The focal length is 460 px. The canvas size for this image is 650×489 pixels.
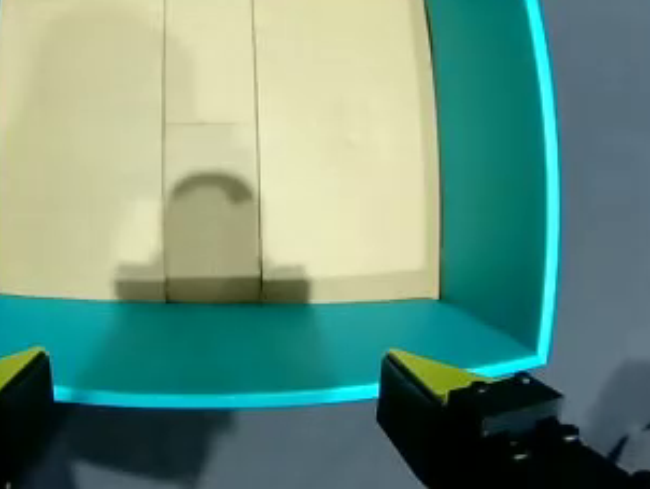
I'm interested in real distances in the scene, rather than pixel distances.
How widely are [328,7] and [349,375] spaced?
26.3 cm

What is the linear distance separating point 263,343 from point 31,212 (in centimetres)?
20.0

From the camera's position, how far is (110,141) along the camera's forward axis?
295 mm

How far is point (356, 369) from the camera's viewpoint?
0.758 ft

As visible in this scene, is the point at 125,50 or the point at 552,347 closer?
the point at 125,50

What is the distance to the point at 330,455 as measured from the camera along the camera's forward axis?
1.209ft

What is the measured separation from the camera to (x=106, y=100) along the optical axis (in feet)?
0.953

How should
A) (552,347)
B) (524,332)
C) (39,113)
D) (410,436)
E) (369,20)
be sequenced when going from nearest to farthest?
(410,436), (524,332), (39,113), (369,20), (552,347)

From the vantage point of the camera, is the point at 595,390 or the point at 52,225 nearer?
the point at 52,225

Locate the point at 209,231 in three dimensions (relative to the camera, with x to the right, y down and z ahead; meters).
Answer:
(-0.082, -0.009, 0.318)

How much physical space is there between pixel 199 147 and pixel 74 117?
0.098 meters

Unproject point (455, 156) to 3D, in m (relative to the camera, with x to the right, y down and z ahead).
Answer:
(0.099, -0.063, 0.329)

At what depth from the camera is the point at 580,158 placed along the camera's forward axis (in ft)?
1.289

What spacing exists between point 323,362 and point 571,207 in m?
0.301

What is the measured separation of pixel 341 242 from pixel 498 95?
154 millimetres

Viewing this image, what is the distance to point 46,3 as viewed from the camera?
26.7 cm

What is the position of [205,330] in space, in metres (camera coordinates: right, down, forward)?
(-0.072, 0.054, 0.272)

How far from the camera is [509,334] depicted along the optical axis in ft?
0.879

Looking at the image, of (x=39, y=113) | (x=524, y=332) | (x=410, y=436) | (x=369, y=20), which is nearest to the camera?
(x=410, y=436)

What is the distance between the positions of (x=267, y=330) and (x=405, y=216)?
142 mm

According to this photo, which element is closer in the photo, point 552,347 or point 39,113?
point 39,113

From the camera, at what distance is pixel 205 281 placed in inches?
12.65

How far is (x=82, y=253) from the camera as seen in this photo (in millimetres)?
300
